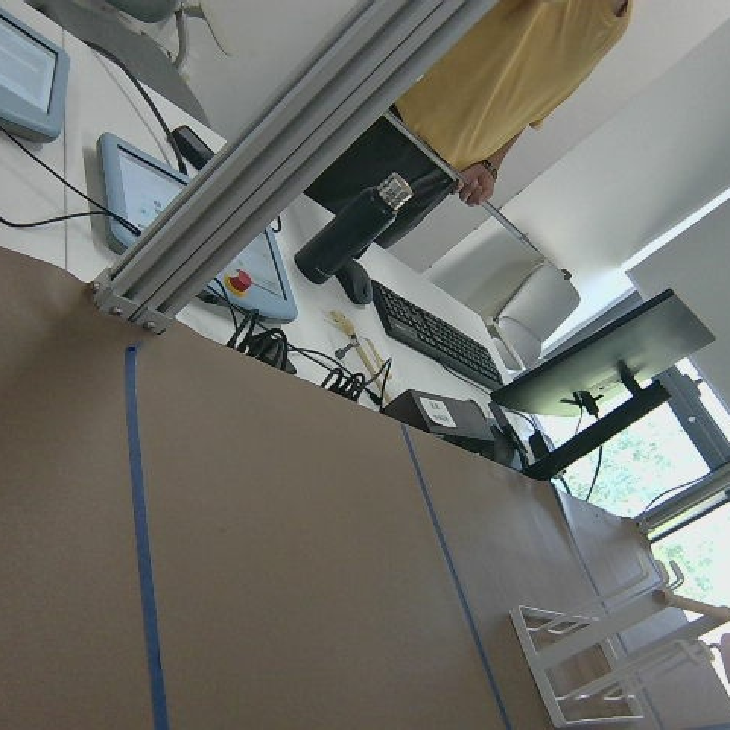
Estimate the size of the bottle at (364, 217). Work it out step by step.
Physical span ≈ 22.9 cm
Edges: (304, 274), (404, 181)
Apparent span = sqrt((404 - 304)^2 + (274 - 181)^2) = 137 px
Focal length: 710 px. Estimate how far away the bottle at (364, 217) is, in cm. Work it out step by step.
Distance = focal length * physical span / apparent span = 710 * 22.9 / 137 = 118.7 cm
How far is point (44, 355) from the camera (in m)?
0.52
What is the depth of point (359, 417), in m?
0.83
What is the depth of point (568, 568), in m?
1.04
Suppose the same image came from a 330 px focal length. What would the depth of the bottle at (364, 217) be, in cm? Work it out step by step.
Distance = focal length * physical span / apparent span = 330 * 22.9 / 137 = 55.2 cm
